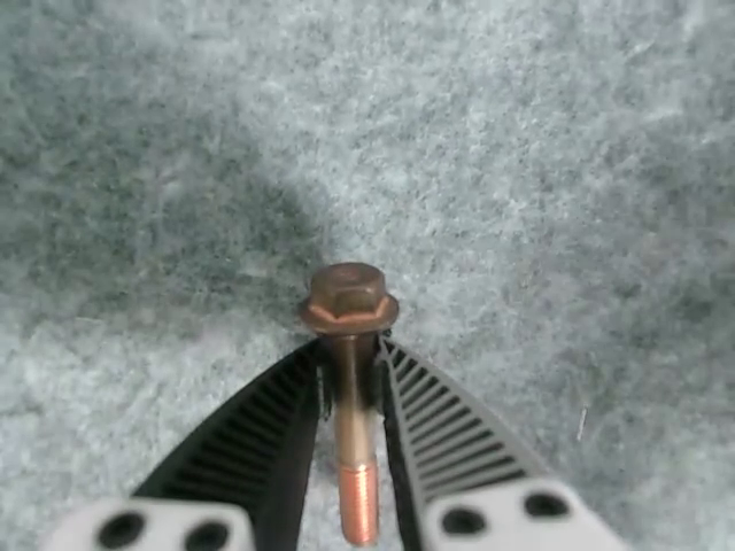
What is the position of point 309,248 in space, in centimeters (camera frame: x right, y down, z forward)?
(-1.5, -0.7, 13.5)

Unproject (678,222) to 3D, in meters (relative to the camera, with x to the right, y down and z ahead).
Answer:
(0.087, -0.015, 0.145)

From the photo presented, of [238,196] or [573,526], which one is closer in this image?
[573,526]

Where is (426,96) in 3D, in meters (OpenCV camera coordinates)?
(0.015, -0.046, 0.134)

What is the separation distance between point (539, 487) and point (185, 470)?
5.6cm

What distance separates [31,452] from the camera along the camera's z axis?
0.134 m

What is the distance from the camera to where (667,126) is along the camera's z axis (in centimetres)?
14.2

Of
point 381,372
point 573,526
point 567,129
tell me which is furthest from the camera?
point 567,129

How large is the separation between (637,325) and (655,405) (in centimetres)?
2.4

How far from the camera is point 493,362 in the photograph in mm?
144

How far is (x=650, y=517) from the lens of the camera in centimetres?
15.3

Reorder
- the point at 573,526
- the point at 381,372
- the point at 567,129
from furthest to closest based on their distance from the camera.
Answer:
1. the point at 567,129
2. the point at 381,372
3. the point at 573,526

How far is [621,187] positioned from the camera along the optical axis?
142 mm

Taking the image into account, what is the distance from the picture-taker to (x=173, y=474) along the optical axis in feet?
0.276

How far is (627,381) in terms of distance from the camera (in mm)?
148

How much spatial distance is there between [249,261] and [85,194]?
43 mm

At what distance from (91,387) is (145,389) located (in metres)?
0.013

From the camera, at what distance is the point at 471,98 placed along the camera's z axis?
13.6cm

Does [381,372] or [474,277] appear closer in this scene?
[381,372]

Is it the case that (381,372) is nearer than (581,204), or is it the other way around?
(381,372)

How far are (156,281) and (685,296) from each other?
0.145 m

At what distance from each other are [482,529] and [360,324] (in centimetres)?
5.0

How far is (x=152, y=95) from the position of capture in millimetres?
127
